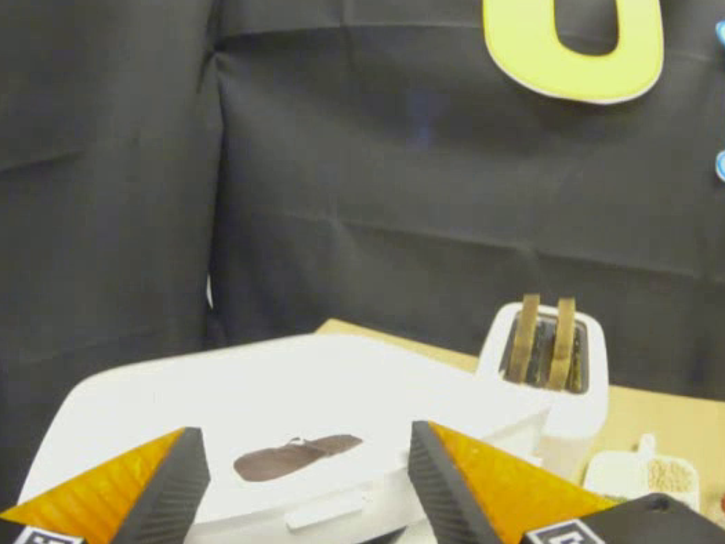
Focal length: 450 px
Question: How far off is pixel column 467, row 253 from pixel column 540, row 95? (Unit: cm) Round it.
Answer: The distance is about 33 centimeters.

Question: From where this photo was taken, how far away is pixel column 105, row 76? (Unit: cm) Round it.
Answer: Estimated at 62 centimeters.

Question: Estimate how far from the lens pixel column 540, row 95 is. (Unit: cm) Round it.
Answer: Pixel column 540, row 95 sits about 62 centimeters away.

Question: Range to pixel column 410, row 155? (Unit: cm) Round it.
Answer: Somewhere near 74 centimeters.

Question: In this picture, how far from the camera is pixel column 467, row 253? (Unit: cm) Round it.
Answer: 76 centimeters or so.

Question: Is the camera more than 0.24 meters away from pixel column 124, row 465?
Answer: No.

